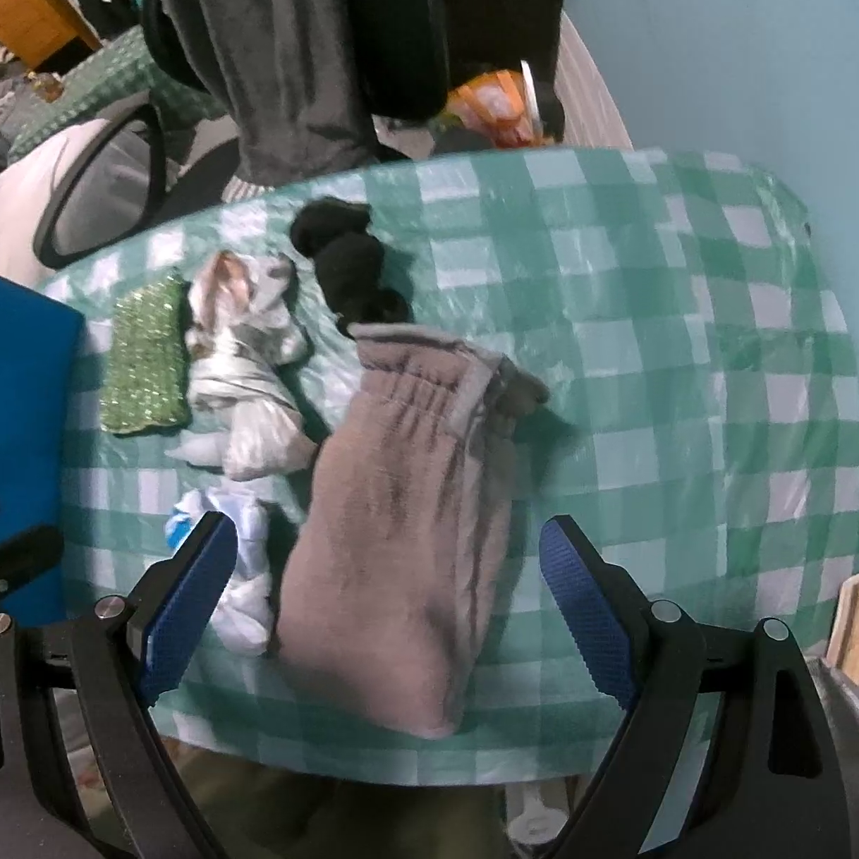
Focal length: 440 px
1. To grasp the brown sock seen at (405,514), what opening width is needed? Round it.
Close to 9cm.
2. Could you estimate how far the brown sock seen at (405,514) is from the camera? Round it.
Close to 18cm.
